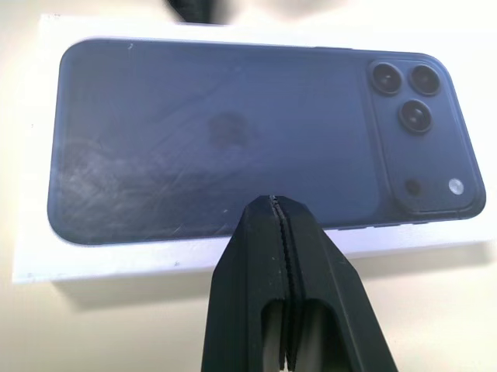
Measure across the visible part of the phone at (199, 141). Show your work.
Physical span ~ 16.3 cm
Endpoints: (53, 141), (469, 141)
Apparent span = 469 - 53 = 416 px
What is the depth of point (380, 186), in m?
0.12
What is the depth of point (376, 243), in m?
0.11
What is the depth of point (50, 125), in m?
0.10
